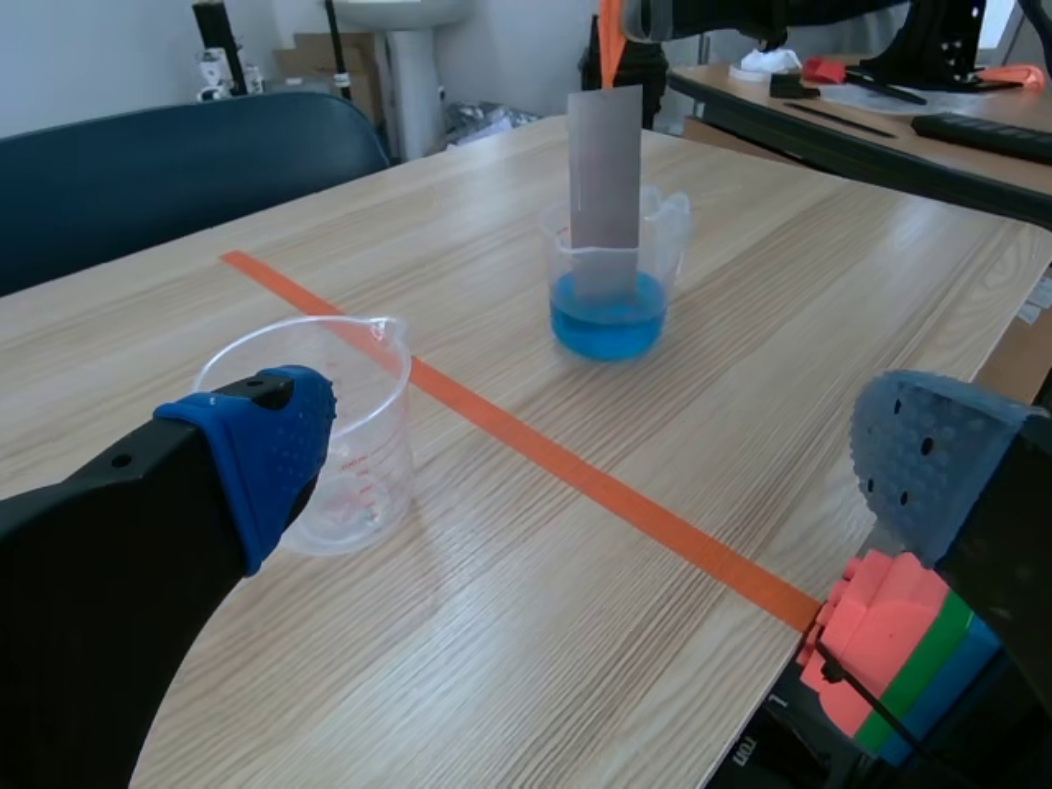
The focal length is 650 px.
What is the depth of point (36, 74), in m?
1.654
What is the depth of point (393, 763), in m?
0.232
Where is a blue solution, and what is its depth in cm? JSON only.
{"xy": [609, 329], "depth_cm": 40.6}
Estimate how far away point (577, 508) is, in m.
0.329
